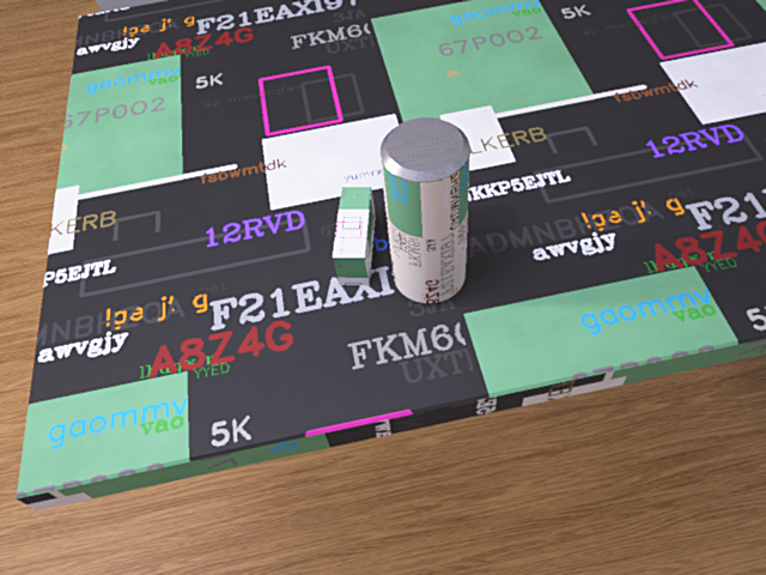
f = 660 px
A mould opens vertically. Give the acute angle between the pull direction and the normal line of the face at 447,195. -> about 90°
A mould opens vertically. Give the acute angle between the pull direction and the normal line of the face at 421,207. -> about 90°
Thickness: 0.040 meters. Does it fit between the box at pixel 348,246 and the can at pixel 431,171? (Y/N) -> N
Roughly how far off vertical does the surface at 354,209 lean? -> about 90°
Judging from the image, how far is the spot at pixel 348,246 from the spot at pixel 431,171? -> about 0.118 meters
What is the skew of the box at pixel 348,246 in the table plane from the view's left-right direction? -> about 87°
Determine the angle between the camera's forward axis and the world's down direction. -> about 35°
